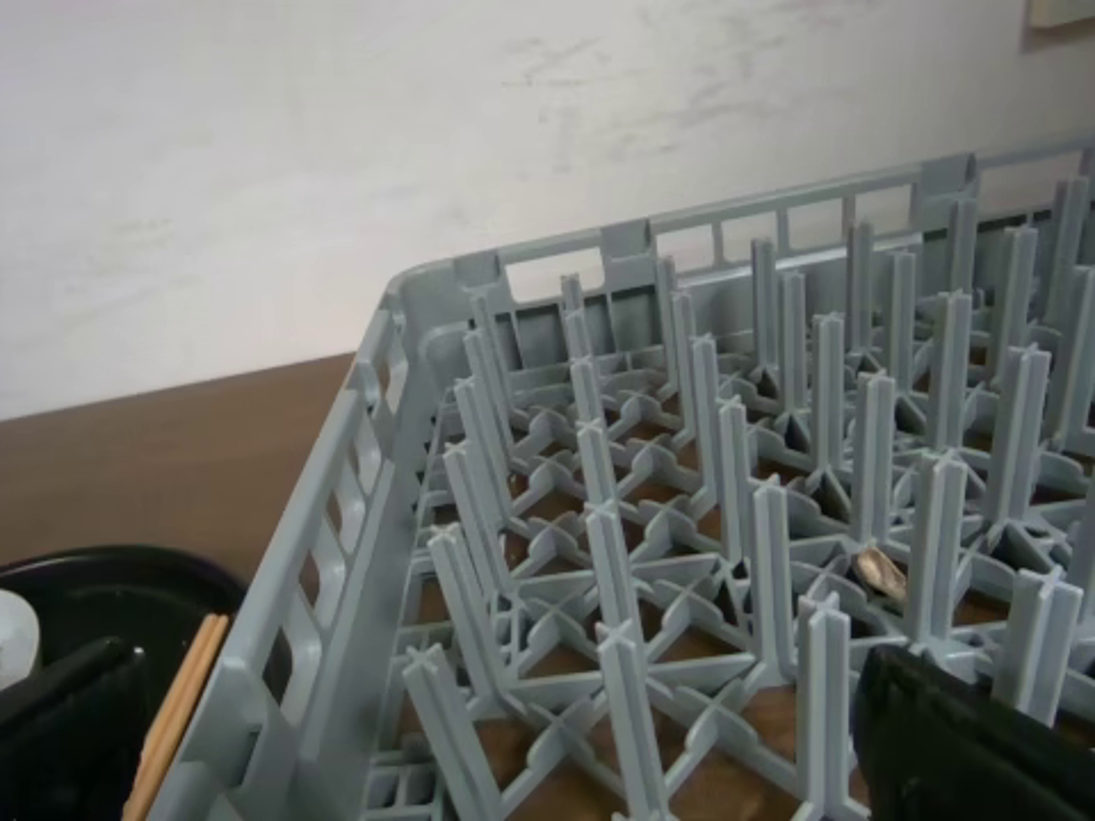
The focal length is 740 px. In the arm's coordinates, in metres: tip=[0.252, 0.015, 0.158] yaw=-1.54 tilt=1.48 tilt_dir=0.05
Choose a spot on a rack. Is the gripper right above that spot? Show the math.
Rack: pixel (363, 457)
Going straight down, the gripper lands: below the image
Error right in the image ≈ -0.082 m
Error up in the image ≈ 0.215 m
Image right, in the arm's axes = (cos(yaw), sin(yaw)) = (cos(-1.54), sin(-1.54)) = (0.031, -1.000)
Image up, in the arm's axes = (-sin(yaw), cos(yaw)) = (1.000, 0.031)
Move = error right * image right + error up * image up = -0.082 * (0.031, -1.000) + 0.215 * (1.000, 0.031) = (0.212, 0.089) m
Target = tip + move = (0.252, 0.015) + (0.212, 0.089) = (0.464, 0.104) m
Length of the move = sqrt(0.212^2 + 0.089^2) = 0.230 m
Lined up (within 0.02 m)? 0.230 >= 0.02, so no
